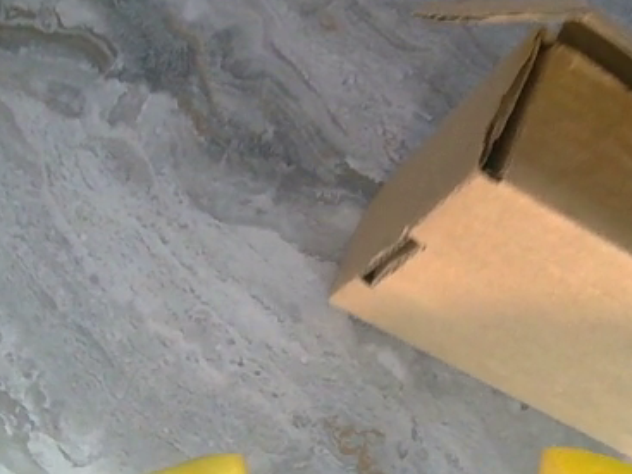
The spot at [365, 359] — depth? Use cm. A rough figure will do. 31cm.
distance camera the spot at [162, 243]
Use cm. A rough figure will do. 30cm.
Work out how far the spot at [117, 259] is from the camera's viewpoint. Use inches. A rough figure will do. 12in.
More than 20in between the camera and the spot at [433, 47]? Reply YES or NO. NO.
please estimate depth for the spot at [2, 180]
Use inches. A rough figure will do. 12in.
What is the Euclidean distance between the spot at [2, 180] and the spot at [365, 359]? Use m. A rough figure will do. 0.17m.
